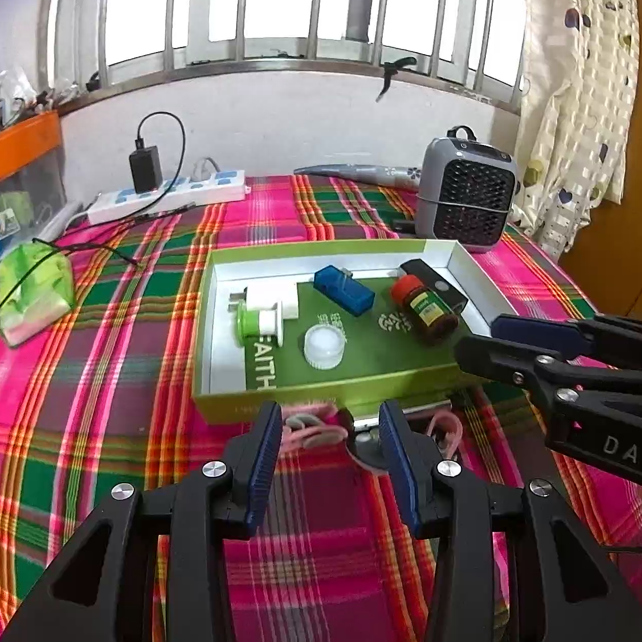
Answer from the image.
Measured from the camera's view, what's the offset of the blue USB stick seen at column 332, row 283 from the white round cap seen at column 324, row 345 in left/right, up/down and forward/back?
a: right: 0.3 inches / up: 1.9 inches / forward: 2.0 inches
b: right: 0.3 inches / down: 1.9 inches / forward: 2.0 inches
a
Would the white round cap seen at column 324, row 345 turn out narrow enough for fingers spreading to 0.4 inches?
a: Yes
b: No
b
